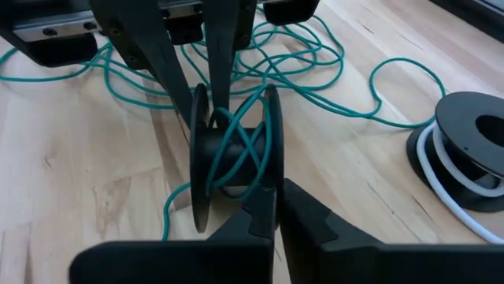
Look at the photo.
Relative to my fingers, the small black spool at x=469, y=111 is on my right.
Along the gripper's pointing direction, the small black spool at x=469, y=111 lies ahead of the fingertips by 5.1 cm.
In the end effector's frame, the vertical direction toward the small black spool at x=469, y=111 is up.
